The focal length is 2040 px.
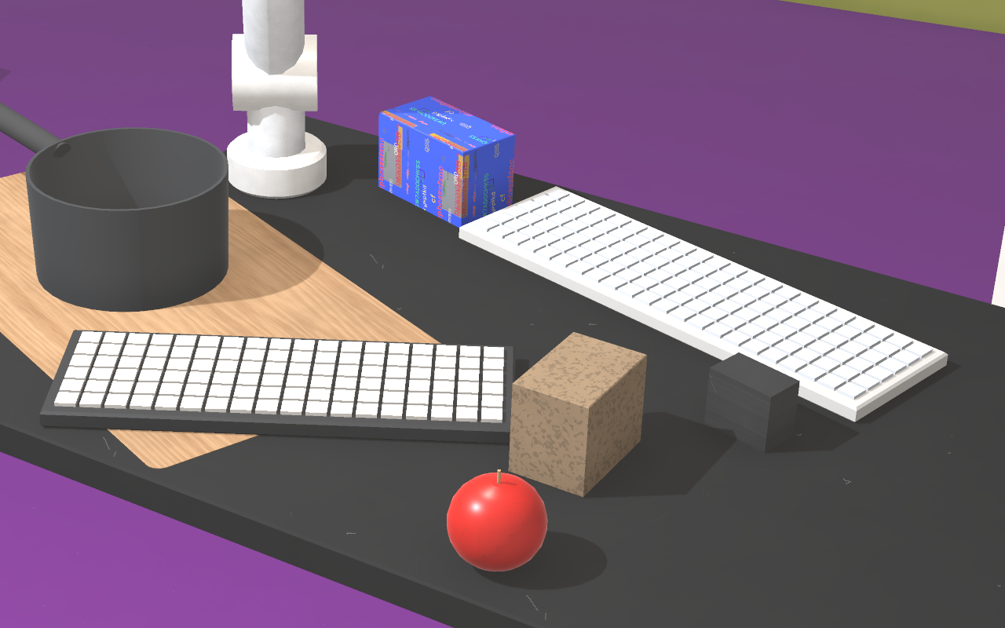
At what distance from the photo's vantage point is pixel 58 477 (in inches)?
115.90

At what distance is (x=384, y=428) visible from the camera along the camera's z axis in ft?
5.06

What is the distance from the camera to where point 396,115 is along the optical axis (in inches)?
74.78

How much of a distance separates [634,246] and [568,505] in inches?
15.56

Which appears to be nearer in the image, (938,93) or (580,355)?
(580,355)

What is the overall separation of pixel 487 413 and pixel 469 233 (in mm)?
321

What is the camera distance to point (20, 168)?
3860 mm

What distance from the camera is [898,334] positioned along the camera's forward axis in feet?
5.57

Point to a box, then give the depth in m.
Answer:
(576, 413), 1.460 m

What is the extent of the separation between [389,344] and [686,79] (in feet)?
9.25

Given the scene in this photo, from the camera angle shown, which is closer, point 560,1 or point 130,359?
point 130,359

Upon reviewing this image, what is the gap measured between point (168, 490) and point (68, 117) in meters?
2.72

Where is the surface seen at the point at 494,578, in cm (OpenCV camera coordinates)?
(-0.6, 18.1, 139.9)

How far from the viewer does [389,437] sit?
60.84 inches

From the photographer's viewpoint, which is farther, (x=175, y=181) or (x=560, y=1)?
(x=560, y=1)

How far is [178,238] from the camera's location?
1693mm

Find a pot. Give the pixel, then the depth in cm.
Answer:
(125, 240), 167.5 cm

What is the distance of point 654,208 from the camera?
3809mm

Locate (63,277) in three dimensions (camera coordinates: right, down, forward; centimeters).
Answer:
(-36.7, -3.1, 170.8)
